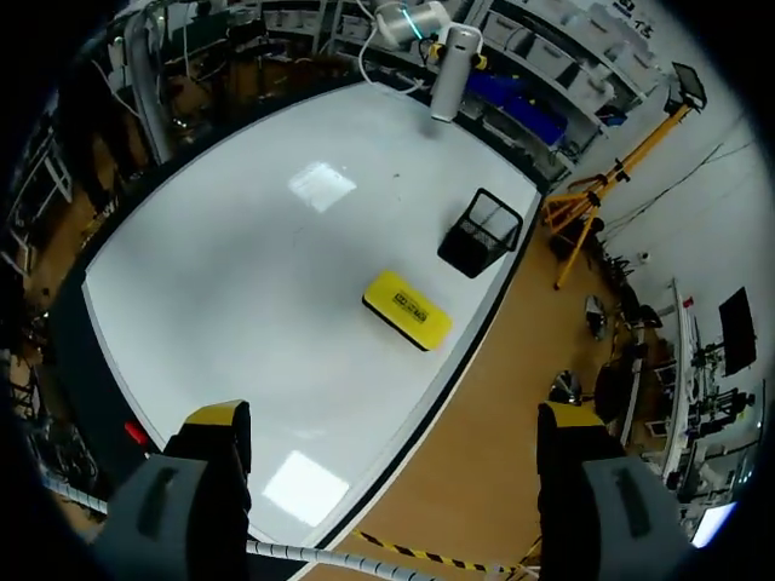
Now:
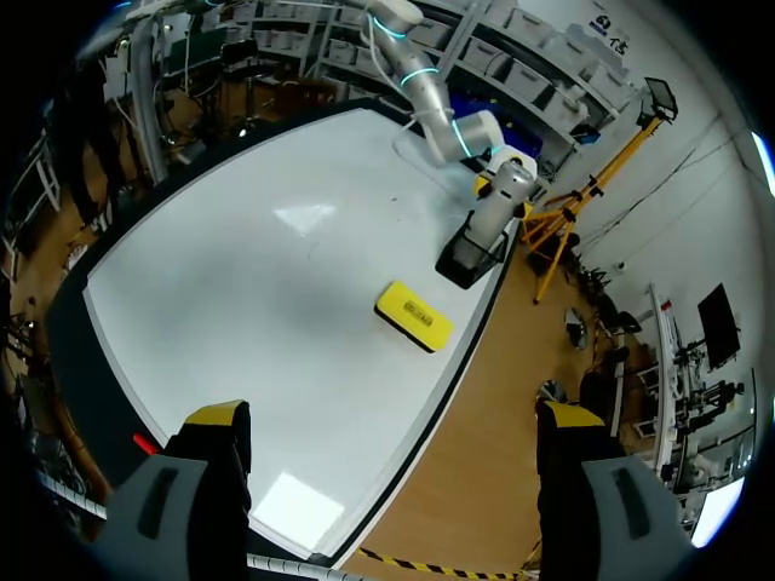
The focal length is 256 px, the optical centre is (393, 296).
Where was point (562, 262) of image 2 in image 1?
[585, 247]
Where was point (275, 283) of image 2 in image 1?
[259, 272]
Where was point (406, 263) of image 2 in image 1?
[404, 247]
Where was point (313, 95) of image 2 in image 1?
[328, 71]
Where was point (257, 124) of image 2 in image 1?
[270, 102]
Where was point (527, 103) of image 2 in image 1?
[550, 80]
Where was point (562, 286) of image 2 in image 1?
[584, 272]
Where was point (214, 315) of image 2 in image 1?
[199, 306]
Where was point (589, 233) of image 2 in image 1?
[613, 219]
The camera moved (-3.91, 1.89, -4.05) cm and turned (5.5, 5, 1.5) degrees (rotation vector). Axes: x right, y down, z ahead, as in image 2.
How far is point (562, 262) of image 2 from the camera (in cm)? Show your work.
Same point in image 1: (585, 247)
Lens distortion: too large to triangulate
Depth ~ 210.8 cm
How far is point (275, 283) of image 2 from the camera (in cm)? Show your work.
Same point in image 1: (259, 272)
Lens distortion: too large to triangulate
Depth ~ 32.9 cm
